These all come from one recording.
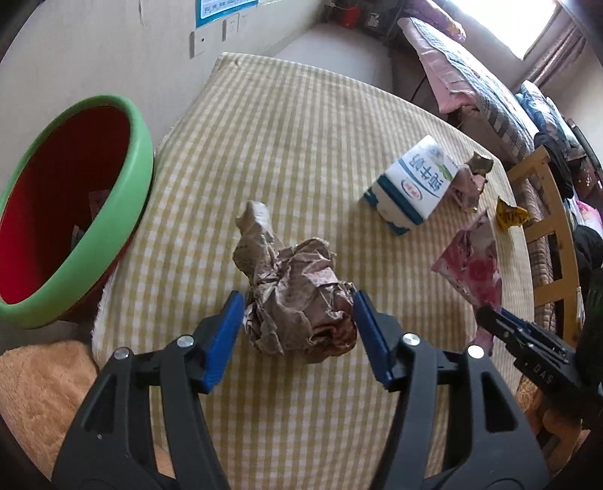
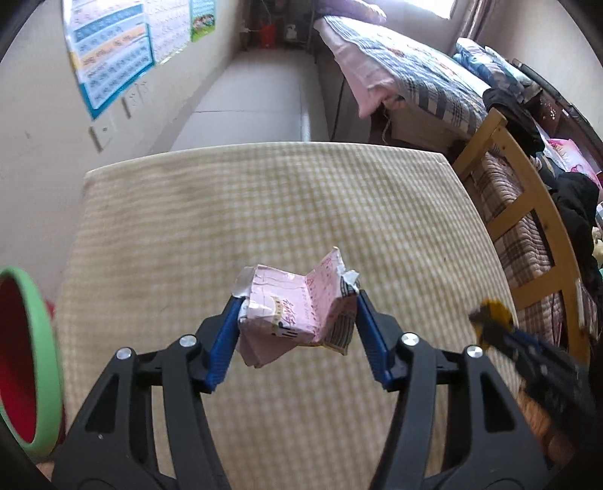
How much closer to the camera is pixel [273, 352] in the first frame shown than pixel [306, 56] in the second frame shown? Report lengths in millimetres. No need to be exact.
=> 1585 millimeters.
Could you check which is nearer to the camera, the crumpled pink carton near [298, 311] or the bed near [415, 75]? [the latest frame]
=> The crumpled pink carton.
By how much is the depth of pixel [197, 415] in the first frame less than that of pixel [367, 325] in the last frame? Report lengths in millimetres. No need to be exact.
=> 46 millimeters.
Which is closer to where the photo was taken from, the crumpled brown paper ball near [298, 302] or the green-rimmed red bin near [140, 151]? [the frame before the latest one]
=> The crumpled brown paper ball.
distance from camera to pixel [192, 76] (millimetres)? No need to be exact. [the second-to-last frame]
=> 526 millimeters.
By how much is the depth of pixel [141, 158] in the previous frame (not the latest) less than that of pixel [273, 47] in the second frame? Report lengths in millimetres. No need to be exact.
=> 1585 millimeters.
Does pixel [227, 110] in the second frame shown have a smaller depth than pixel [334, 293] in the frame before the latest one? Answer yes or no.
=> No.
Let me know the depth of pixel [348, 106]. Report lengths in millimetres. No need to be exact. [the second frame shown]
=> 666 millimeters.
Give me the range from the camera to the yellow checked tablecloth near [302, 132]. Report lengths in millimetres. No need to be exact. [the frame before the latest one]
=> 213 millimeters.
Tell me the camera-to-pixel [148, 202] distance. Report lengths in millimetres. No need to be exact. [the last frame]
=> 209 millimeters.
